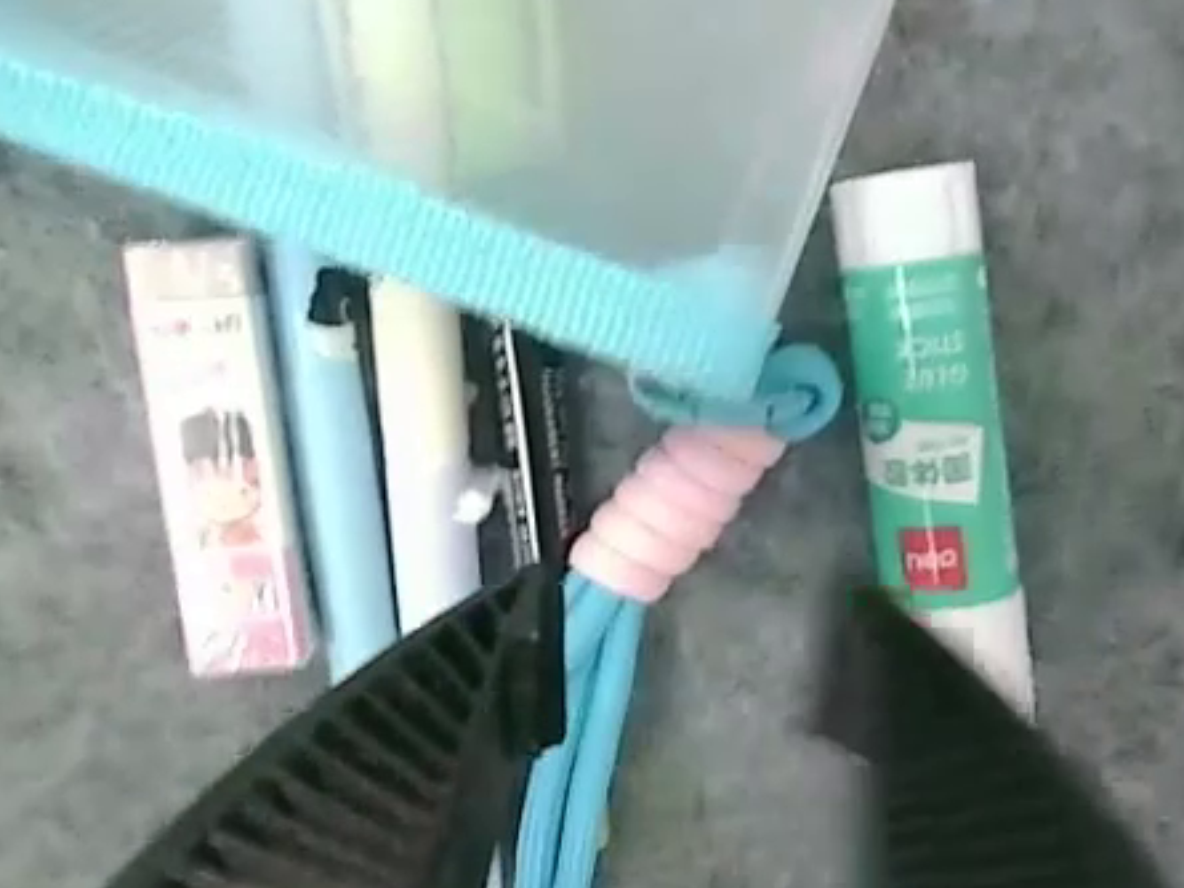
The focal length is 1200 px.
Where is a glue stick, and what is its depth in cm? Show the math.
Position in the image: (932, 418)
Opposite edges: (862, 455), (1002, 438)
Span in the image = √((1002 − 862)² + (455 − 438)²) = 141 px
Physical span ≈ 2.0 cm
Depth = focal length × physical span ÷ span in the image = 1200 × 2.0 ÷ 141 = 17.0 cm
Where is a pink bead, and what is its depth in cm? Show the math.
Position in the image: (674, 509)
Opposite edges: (606, 585), (737, 428)
Span in the image = √((737 − 606)² + (585 − 428)²) = 204 px
Physical span ≈ 3.0 cm
Depth = focal length × physical span ÷ span in the image = 1200 × 3.0 ÷ 204 = 17.6 cm
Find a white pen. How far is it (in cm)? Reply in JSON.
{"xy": [424, 445], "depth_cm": 17.5}
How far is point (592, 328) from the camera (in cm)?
14.0
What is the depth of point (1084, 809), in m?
0.097
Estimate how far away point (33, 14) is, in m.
0.171
